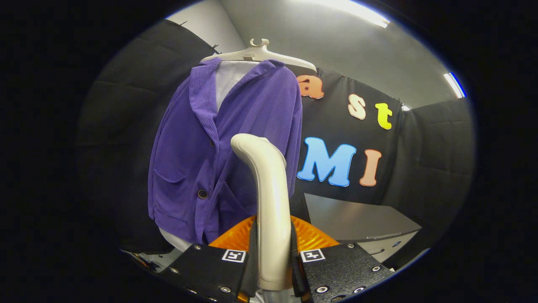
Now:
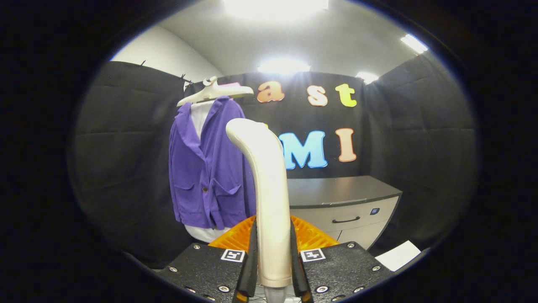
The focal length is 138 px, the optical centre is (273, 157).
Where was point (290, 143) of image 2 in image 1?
[316, 151]
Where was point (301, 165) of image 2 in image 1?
[321, 178]
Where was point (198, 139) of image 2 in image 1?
[216, 106]
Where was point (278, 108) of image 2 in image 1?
[312, 106]
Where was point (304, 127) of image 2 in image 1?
[336, 137]
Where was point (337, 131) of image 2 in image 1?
[366, 151]
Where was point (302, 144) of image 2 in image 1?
[329, 155]
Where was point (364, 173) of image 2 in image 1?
[377, 201]
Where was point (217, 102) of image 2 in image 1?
[267, 62]
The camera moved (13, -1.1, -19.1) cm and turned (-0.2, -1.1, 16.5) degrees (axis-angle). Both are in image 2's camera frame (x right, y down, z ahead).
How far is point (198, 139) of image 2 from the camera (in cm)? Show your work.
Match in image 1: (216, 106)
Lens distortion: too large to triangulate
Depth ≈ 46.5 cm
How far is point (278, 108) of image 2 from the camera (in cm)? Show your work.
Match in image 1: (312, 106)
Lens distortion: too large to triangulate
Depth ≈ 102.8 cm
